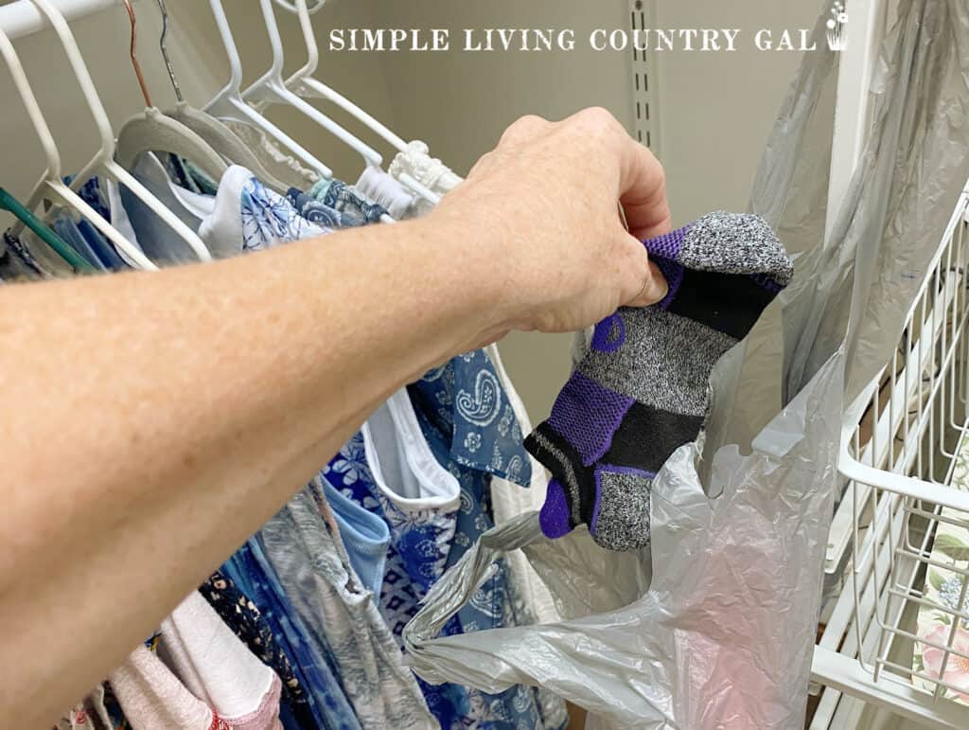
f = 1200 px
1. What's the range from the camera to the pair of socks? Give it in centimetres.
Looks like 56.0 centimeters.
